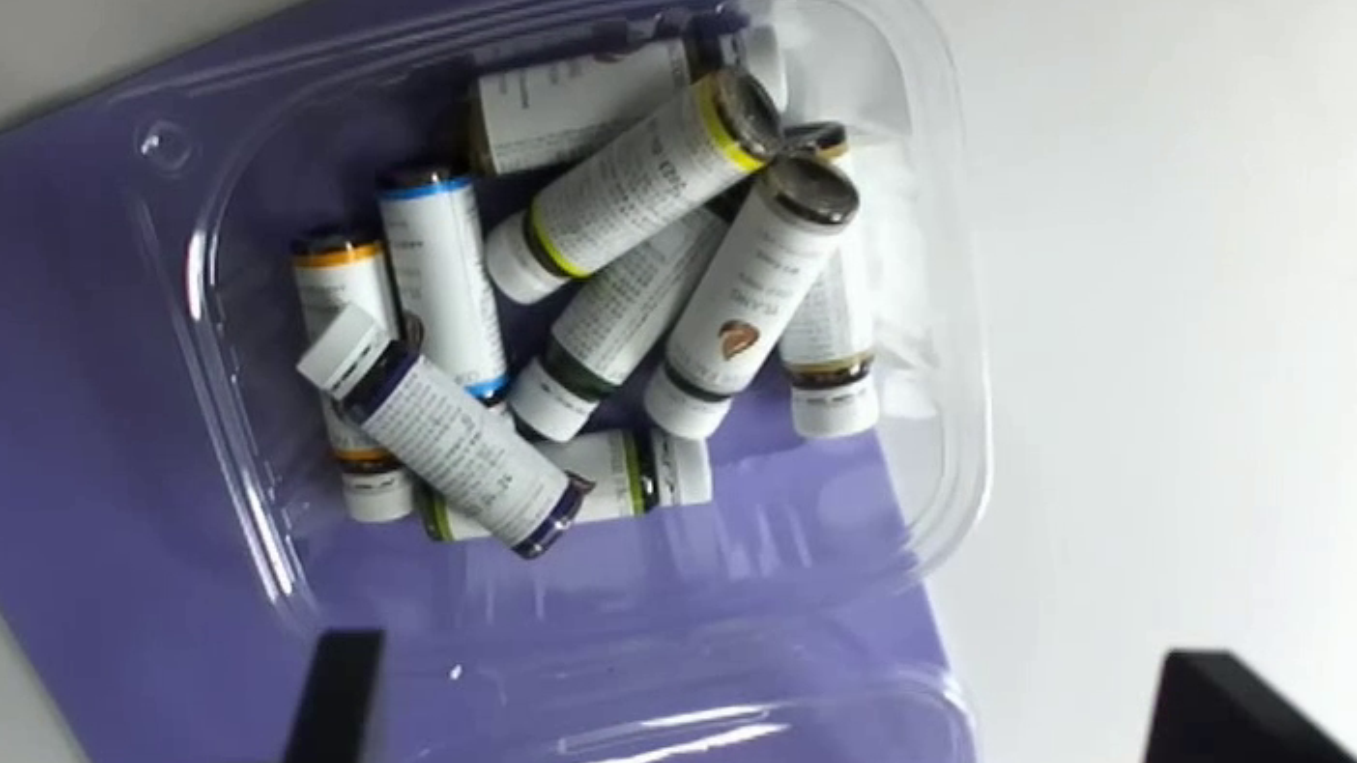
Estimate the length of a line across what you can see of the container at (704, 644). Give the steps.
True span ≈ 21.4 cm
Edges: (240, 532), (990, 436)
Span in the image = √((990 − 240)² + (532 − 436)²) = 756 px
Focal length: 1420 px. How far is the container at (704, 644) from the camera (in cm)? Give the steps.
Distance from the camera = focal length × true span ÷ span in the image = 1420 × 21.4 ÷ 756 = 40.2 cm
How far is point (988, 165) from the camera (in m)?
0.37
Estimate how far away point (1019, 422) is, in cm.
39.4
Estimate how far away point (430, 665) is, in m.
0.43
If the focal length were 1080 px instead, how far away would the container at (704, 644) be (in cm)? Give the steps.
Distance from the camera = focal length × true span ÷ span in the image = 1080 × 21.4 ÷ 756 = 30.6 cm
